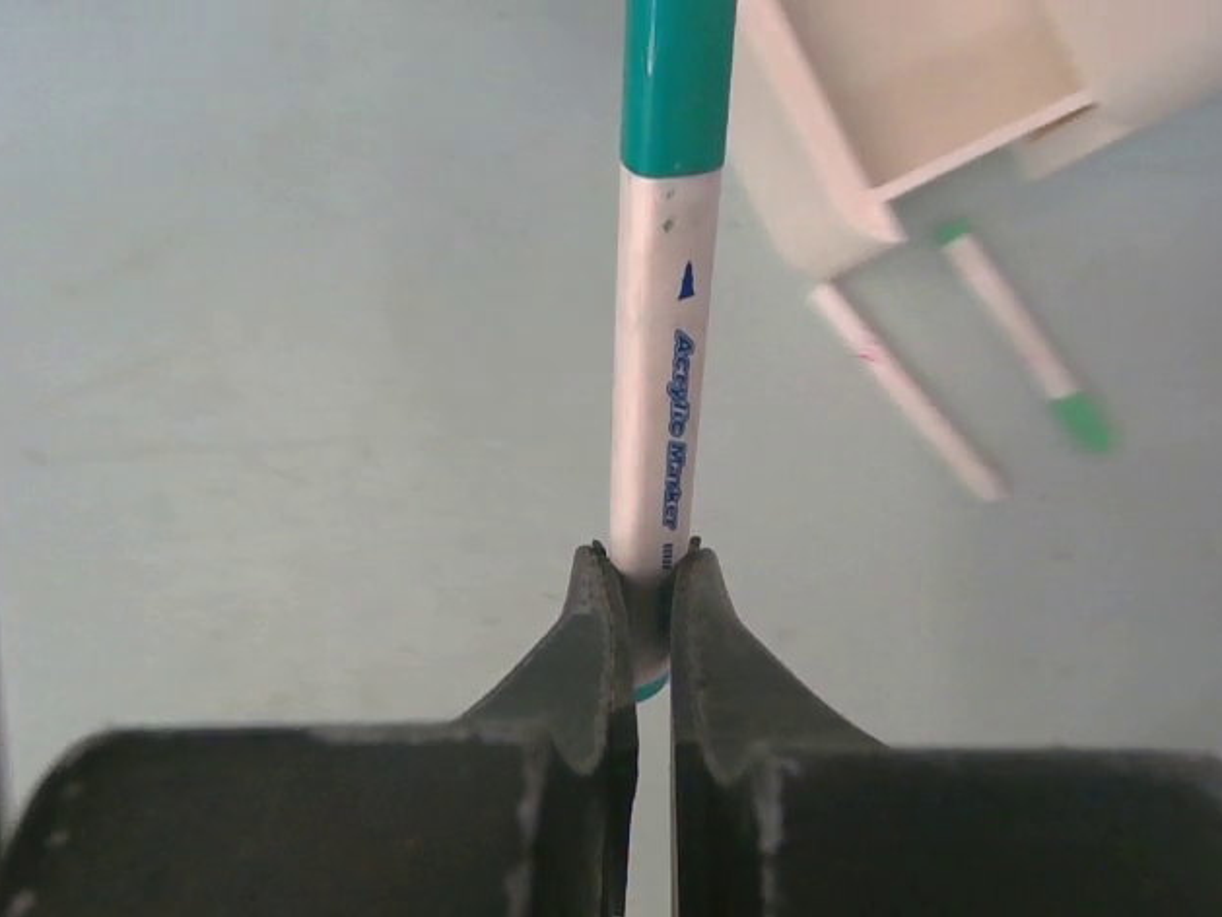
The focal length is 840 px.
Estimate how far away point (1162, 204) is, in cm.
38.4
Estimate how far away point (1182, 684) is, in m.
0.396
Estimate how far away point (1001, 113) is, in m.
0.361
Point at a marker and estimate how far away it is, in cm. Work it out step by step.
Pixel: (1071, 403)
Endpoints: (942, 227), (1106, 449)
Span in the image = sqrt((1106 - 942)^2 + (449 - 227)^2) = 276 px
Actual span: about 12.7 cm
Distance from the camera = focal length * actual span / span in the image = 840 * 12.7 / 276 = 38.7 cm
